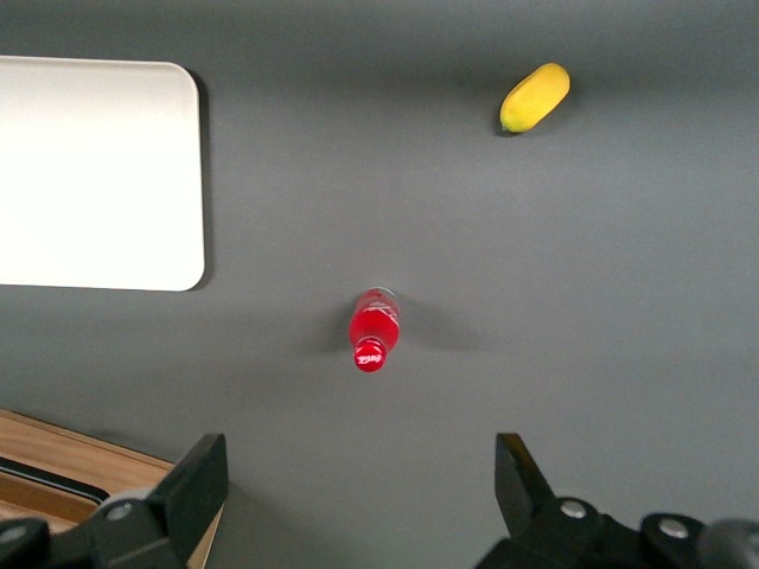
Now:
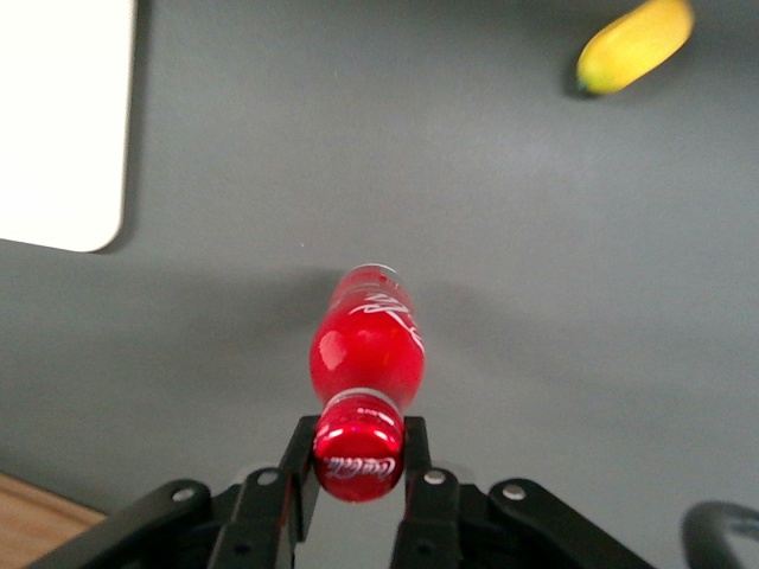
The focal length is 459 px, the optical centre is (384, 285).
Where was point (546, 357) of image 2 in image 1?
[514, 322]
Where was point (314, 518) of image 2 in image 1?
[363, 462]
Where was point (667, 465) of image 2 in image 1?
[622, 393]
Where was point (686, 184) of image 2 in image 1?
[596, 183]
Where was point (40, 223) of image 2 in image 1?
[151, 275]
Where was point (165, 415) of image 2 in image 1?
[248, 398]
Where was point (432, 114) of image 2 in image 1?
[405, 163]
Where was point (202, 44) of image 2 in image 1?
[244, 141]
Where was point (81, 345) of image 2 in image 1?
[185, 355]
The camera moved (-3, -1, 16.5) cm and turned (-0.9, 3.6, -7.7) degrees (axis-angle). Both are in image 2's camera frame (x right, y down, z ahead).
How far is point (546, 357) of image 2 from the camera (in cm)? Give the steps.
In image 1: (514, 322)
Lens distortion: small
Without the rotation = (514, 322) rotated by (0.9, -3.6, 7.7) degrees = (478, 329)
Shift in x = 478 − 546 = -68 px
Pixels from centre = 478 − 384 = 94 px
Depth = (focal length × move right − pixels from centre × move ahead) / shift = (459 × (-3) − 94 × 16.5) / (-68) = (-1377 − 1551) / (-68) = -2928 / (-68) = 43.1 cm
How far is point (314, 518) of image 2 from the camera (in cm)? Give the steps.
In image 1: (363, 462)
Lens distortion: small
Without the rotation = (363, 462) rotated by (0.9, -3.6, 7.7) degrees = (311, 449)
Shift in y = 449 − 518 = -69 px
Pixels from centre = 449 − 285 = 164 px
Depth = (focal length × move down − pixels from centre × move ahead) / shift = (459 × (-1) − 164 × 16.5) / (-69) = (-459 − 2706) / (-69) = -3165 / (-69) = 45.9 cm
